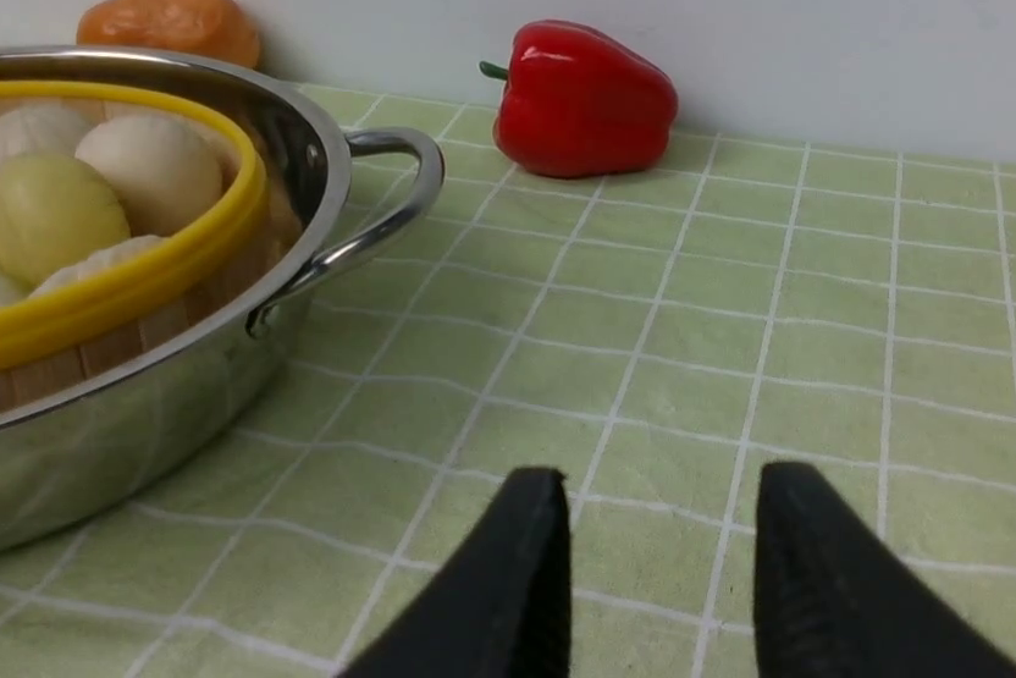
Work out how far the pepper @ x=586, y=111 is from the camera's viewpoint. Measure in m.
0.532
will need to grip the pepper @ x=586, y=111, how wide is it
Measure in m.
0.088
